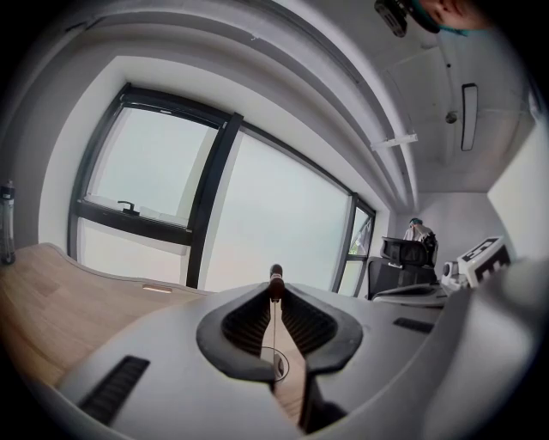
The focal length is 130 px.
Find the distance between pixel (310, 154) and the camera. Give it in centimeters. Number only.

109.5

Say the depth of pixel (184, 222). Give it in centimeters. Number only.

72.3

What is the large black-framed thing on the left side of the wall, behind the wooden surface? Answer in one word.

Window

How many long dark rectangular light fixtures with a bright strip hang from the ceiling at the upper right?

There is one such fixture.

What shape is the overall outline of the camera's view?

The view is roughly circular, with dark corners around it.

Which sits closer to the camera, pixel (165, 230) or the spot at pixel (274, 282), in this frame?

spot at pixel (274, 282)

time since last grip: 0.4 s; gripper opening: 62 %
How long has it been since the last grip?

0.4 seconds

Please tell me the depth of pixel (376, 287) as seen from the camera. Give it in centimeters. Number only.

76.3

